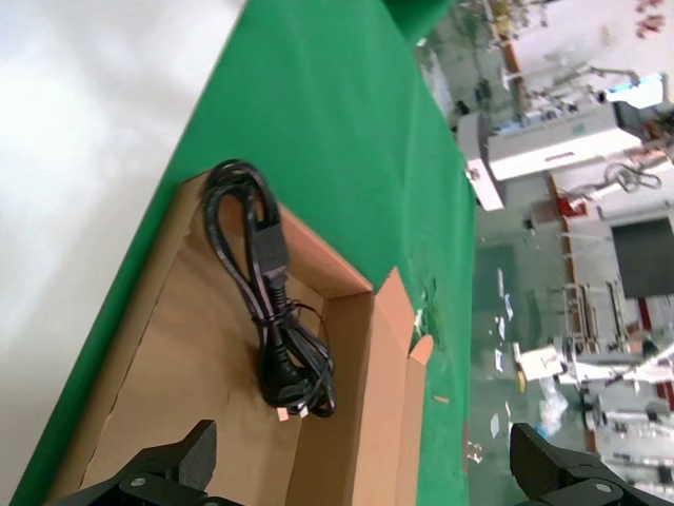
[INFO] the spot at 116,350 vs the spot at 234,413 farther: The spot at 234,413.
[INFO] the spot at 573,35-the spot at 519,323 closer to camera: The spot at 519,323.
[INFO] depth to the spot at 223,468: 268 millimetres.
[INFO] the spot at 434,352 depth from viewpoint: 564 millimetres.
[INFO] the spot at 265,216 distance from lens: 254 millimetres.
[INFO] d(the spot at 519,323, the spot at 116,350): 4193 millimetres.
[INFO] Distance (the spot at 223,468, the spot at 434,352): 361 millimetres.
